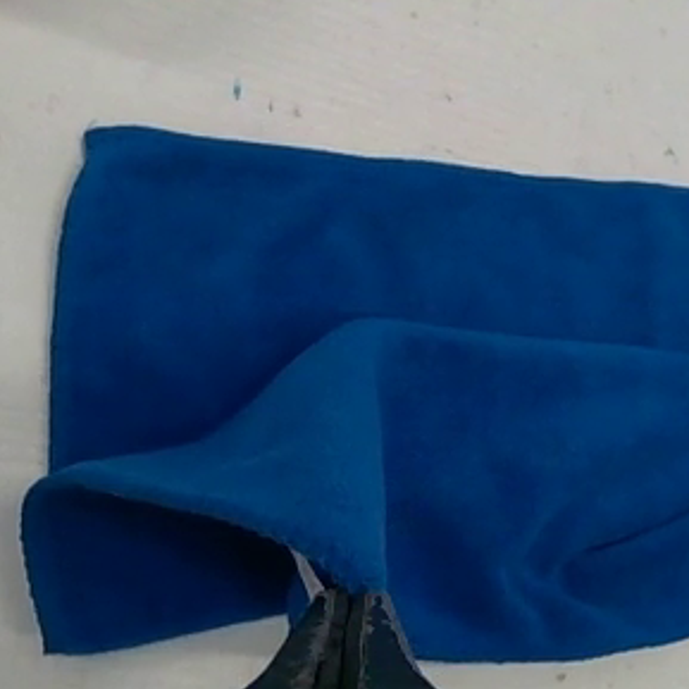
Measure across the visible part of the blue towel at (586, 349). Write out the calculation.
Physical size ≈ 15.4 cm
Opposite edges: (578, 182), (601, 651)
Size in the image = √((601 − 578)² + (651 − 182)²) = 470 px
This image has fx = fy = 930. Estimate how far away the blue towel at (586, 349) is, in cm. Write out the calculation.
Distance = focal length × physical size / size in the image = 930 × 15.4 / 470 = 30.5 cm
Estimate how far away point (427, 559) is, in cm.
27.3
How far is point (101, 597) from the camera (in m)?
0.235
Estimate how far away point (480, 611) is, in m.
0.277
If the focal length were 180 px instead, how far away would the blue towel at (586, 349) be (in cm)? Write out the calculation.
Distance = focal length × physical size / size in the image = 180 × 15.4 / 470 = 5.9 cm
